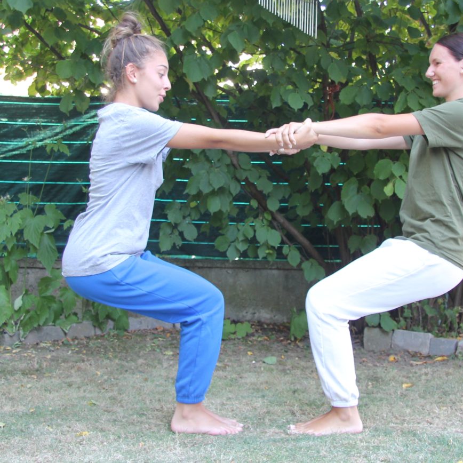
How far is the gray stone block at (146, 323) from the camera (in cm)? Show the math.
Edges: (129, 324), (169, 324)
Physical size: about 37.4 cm
Size in the image = 169 - 129 = 40 px
Focal length: about 680 px
Depth = focal length * physical size / size in the image = 680 * 37.4 / 40 = 635.8 cm
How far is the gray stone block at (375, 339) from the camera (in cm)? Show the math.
Edges: (362, 339), (391, 339)
Physical size: about 24.0 cm
Size in the image = 391 - 362 = 29 px
Depth = focal length * physical size / size in the image = 680 * 24.0 / 29 = 562.8 cm
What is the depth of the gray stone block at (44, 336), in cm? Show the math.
Edges: (24, 340), (65, 334)
Physical size: about 34.7 cm
Size in the image = sqrt((65 - 24)^2 + (340 - 334)^2) = 41 px
Depth = focal length * physical size / size in the image = 680 * 34.7 / 41 = 575.5 cm
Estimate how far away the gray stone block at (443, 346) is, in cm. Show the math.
Edges: (429, 346), (457, 346)
Physical size: about 22.5 cm
Size in the image = 457 - 429 = 28 px
Depth = focal length * physical size / size in the image = 680 * 22.5 / 28 = 546.4 cm
